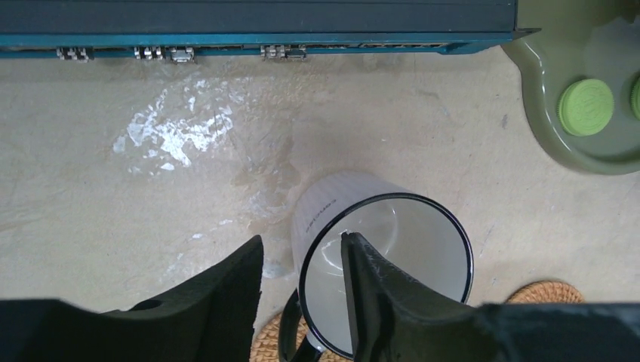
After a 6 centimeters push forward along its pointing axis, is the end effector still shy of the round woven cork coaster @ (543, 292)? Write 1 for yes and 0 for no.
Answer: 0
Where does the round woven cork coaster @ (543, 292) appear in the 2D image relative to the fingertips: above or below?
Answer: below
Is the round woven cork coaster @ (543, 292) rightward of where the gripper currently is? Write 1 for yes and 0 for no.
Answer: 1
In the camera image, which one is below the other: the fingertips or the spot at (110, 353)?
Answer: the spot at (110, 353)
